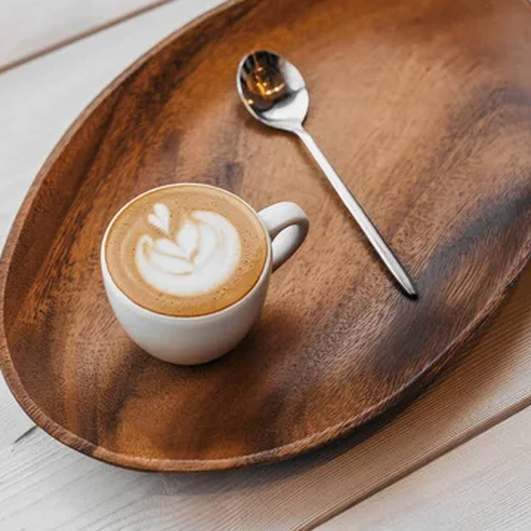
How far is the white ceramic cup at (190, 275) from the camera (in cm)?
63.0
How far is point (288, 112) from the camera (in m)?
0.820
